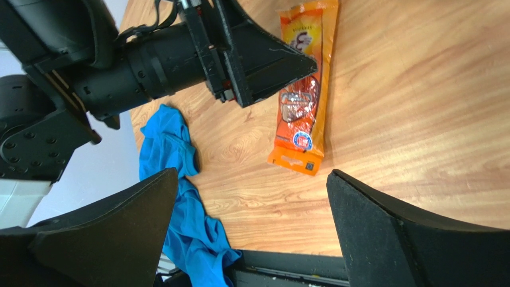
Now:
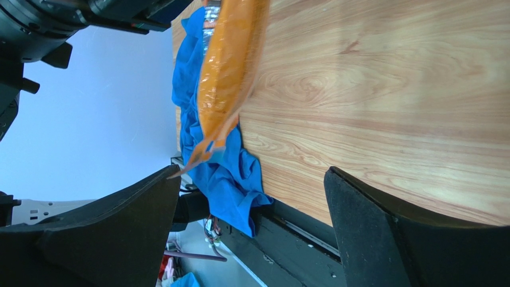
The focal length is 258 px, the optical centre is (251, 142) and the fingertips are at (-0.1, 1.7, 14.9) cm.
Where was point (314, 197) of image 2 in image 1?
[264, 233]
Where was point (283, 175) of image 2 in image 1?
[239, 225]
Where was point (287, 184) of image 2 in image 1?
[244, 232]
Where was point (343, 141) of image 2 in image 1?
[265, 181]
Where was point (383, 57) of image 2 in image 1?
[267, 117]
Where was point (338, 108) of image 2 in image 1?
[255, 158]
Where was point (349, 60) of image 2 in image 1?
[251, 124]
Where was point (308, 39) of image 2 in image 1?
[225, 118]
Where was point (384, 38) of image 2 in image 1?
[263, 105]
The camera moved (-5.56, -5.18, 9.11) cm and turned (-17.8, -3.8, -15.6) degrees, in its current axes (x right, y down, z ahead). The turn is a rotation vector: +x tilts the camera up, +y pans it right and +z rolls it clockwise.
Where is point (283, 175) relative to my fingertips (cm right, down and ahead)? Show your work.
Same point in image 1: (239, 225)
Lens distortion: small
Corrected for the turn = (239, 225) rotated by (17.8, 3.8, 15.6) degrees = (246, 139)
Disparity in x = 246 - 283 = -37 px
Pixels from centre = 246 - 251 = -5 px
Depth = (focal length × move right - pixels from centre × move ahead) / disparity = (258 × (-5.56) - (-5) × 9.11) / (-37) = (-1434.48 - (-45.55)) / (-37) = -1388.93 / (-37) = 37.5 cm
Right of the camera = (x - centre x) × depth / focal length = (283 - 251) × 37.5 / 258 = 4.7 cm
Down from the camera = (y - centre y) × depth / focal length = (175 - 142) × 37.5 / 258 = 4.8 cm
From the fingertips = (right, down, depth) - fingertips = (4.7, 4.8, 37.5) - (-0.1, 1.7, 14.9) = (4.8, 3.1, 22.6) cm
Between the fingers? no
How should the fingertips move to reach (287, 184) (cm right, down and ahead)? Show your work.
Same point in image 1: (244, 232)
Lens distortion: small
Corrected for the turn = (244, 232) rotated by (17.8, 3.8, 15.6) degrees = (249, 147)
Disparity in x = 249 - 287 = -38 px
Pixels from centre = 249 - 251 = -2 px
Depth = (focal length × move right - pixels from centre × move ahead) / disparity = (258 × (-5.56) - (-2) × 9.11) / (-38) = (-1434.48 - (-18.22)) / (-38) = -1416.26 / (-38) = 37.3 cm
Right of the camera = (x - centre x) × depth / focal length = (287 - 251) × 37.3 / 258 = 5.2 cm
Down from the camera = (y - centre y) × depth / focal length = (184 - 142) × 37.3 / 258 = 6.1 cm
From the fingertips = (right, down, depth) - fingertips = (5.2, 6.1, 37.3) - (-0.1, 1.7, 14.9) = (5.3, 4.4, 22.4) cm
Between the fingers? no
